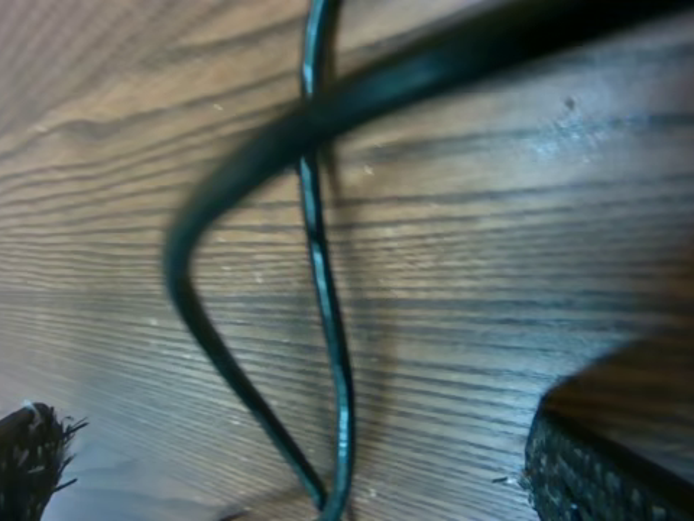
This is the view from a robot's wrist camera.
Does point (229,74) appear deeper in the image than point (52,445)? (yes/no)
Yes
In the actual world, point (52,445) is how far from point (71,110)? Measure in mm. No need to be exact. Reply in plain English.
Roughly 125 millimetres in a straight line.
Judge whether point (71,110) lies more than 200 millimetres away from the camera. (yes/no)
No
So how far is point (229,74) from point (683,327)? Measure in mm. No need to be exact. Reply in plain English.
Approximately 109 millimetres.
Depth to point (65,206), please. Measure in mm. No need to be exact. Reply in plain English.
Maybe 182 millimetres.
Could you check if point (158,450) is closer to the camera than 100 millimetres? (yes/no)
No
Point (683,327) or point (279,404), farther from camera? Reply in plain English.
That's point (279,404).
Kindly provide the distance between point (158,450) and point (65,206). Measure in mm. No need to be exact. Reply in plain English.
That's roughly 116 millimetres.
